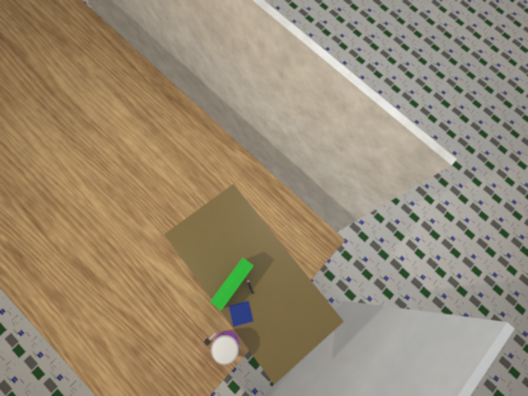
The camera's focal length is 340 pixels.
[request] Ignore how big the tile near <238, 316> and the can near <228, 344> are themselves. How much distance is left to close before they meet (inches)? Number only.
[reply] 0.6
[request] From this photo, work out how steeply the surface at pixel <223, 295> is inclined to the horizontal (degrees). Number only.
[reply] 0
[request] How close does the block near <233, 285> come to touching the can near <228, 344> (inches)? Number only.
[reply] 2.6
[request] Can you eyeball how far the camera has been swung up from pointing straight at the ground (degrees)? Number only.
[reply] 15
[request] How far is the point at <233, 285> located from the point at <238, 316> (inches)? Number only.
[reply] 5.5
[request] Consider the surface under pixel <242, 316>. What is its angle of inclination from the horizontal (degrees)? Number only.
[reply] 0
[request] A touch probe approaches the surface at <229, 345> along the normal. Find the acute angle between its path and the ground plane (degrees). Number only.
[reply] 90
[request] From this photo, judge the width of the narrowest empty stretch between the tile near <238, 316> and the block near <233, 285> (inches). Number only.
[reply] 0.4
